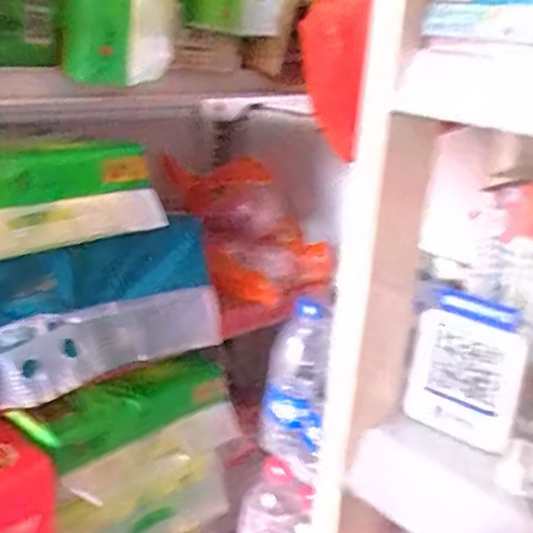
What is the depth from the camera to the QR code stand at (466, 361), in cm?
65.7
